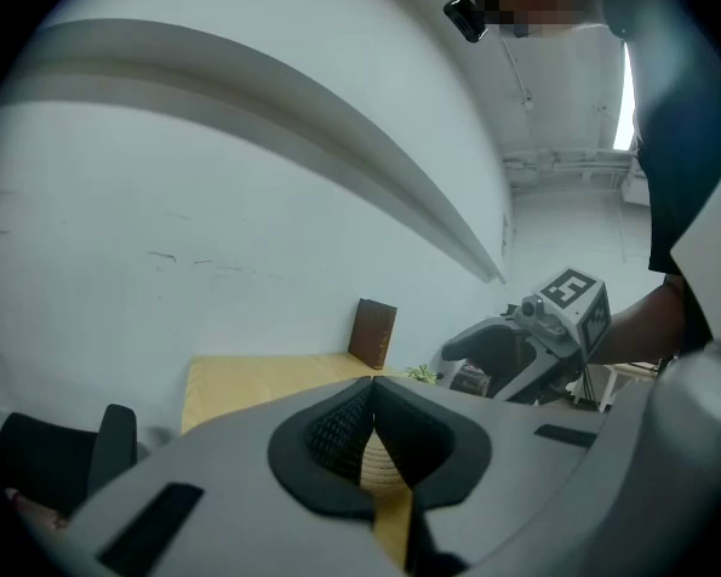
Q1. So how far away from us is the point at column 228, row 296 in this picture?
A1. About 0.419 m from the camera.

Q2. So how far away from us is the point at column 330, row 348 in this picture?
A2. About 0.644 m from the camera.

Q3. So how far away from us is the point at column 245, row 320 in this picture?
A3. About 0.454 m from the camera.

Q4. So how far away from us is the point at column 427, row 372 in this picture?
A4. About 0.473 m from the camera.

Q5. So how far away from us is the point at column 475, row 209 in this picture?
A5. About 1.029 m from the camera.

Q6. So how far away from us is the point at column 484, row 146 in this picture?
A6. About 1.185 m from the camera.

